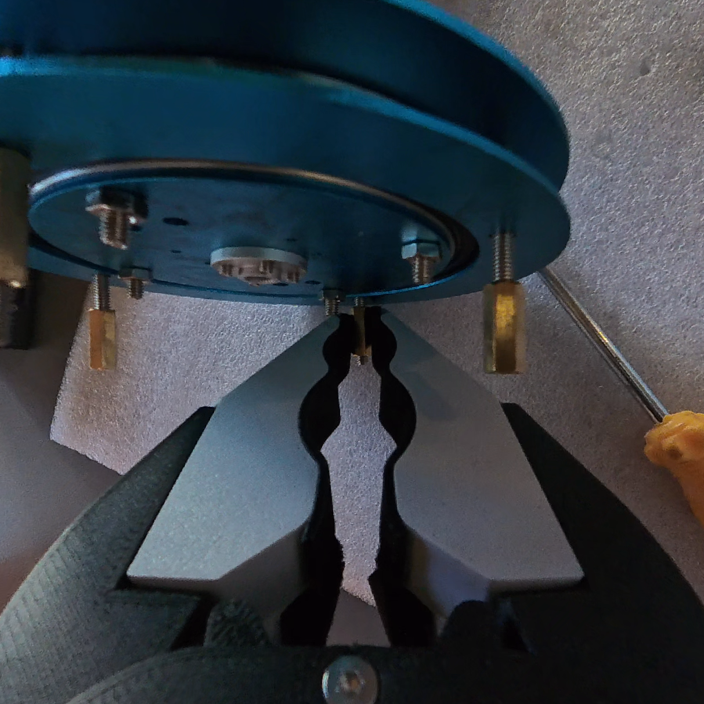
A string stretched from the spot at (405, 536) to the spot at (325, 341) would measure 0.058 m.
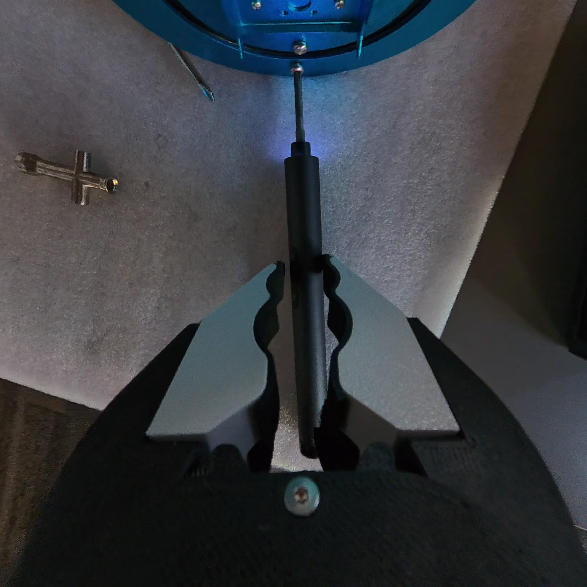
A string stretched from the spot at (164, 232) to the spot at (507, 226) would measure 0.179 m.
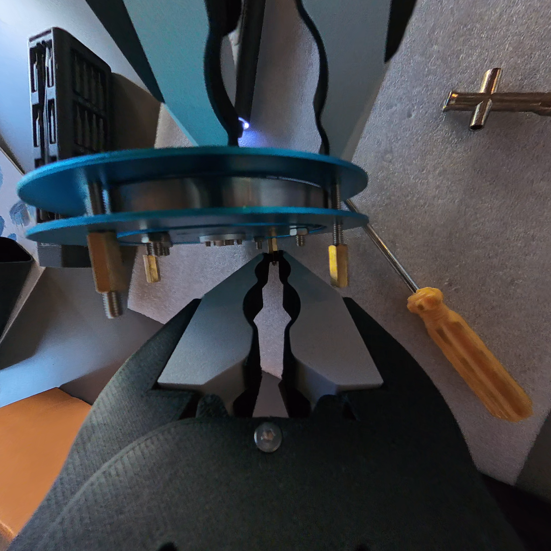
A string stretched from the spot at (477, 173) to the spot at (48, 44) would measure 0.292 m.
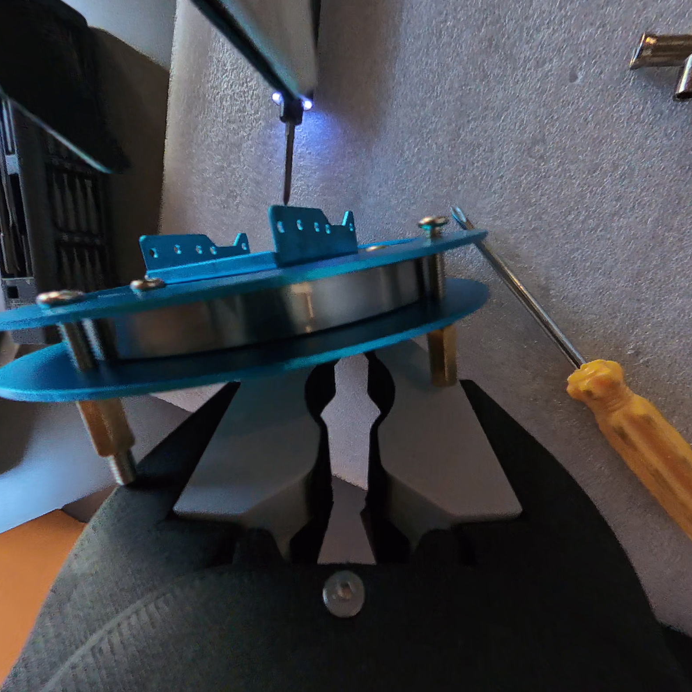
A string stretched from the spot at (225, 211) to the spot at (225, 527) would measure 0.152 m.
